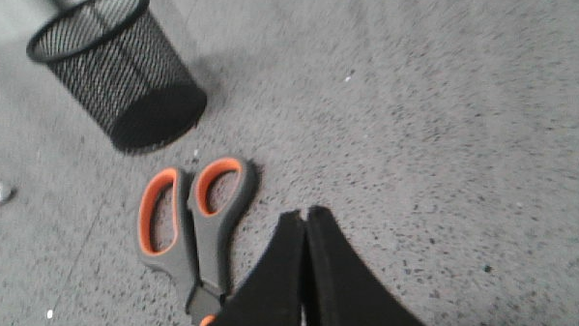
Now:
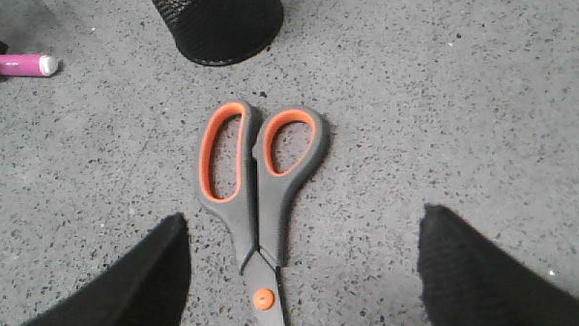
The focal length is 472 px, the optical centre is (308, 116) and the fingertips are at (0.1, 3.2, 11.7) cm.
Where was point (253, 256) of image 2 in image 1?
[196, 293]
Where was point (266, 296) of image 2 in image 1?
[208, 320]
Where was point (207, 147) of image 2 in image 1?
[145, 214]
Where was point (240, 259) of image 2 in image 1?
[183, 298]
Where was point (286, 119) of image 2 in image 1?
[215, 170]
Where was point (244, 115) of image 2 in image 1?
[175, 177]
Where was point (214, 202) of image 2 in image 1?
[154, 256]
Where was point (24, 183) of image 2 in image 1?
out of view
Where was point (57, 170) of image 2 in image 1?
[5, 279]
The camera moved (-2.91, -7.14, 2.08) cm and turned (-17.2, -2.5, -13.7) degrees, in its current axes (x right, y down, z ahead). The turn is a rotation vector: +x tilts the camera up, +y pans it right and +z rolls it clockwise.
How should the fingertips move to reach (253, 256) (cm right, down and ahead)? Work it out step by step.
Match in image 1: (196, 293)
Lens distortion: small
With the camera's turn undone = (196, 293) rotated by (17.2, 2.5, 13.7) degrees = (203, 117)
Shift in y = 117 - 256 = -139 px
Pixels from centre = 117 - 116 = 1 px
Depth = (focal length * move down - pixels from centre * move ahead) / shift = (472 * (-7.14) - 1 * 2.08) / (-139) = (-3370.08 - 2.08) / (-139) = -3372.16 / (-139) = 24.3 cm
Right of the camera = (x - centre x) * depth / focal length = (253 - 308) * 24.3 / 472 = -2.8 cm
Down from the camera = (y - centre y) * depth / focal length = (256 - 116) * 24.3 / 472 = 7.2 cm
Offset = (right, down, depth) - fingertips = (-2.8, 7.2, 24.3) - (0.1, 3.2, 11.7) = (-2.9, 4.0, 12.6) cm
If I closed now, would that point be between the fingertips? no
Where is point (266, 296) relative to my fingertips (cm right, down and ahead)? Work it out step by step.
Match in image 1: (208, 320)
Lens distortion: small
With the camera's turn undone = (208, 320) rotated by (17.2, 2.5, 13.7) degrees = (210, 143)
Shift in y = 143 - 296 = -153 px
Pixels from centre = 143 - 116 = 27 px
Depth = (focal length * move down - pixels from centre * move ahead) / shift = (472 * (-7.14) - 27 * 2.08) / (-153) = (-3370.08 - 56.16) / (-153) = -3426.24 / (-153) = 22.4 cm
Right of the camera = (x - centre x) * depth / focal length = (266 - 308) * 22.4 / 472 = -2.0 cm
Down from the camera = (y - centre y) * depth / focal length = (296 - 116) * 22.4 / 472 = 8.5 cm
Offset = (right, down, depth) - fingertips = (-2.0, 8.5, 22.4) - (0.1, 3.2, 11.7) = (-2.1, 5.3, 10.7) cm
If I closed now, would that point be between the fingertips? no
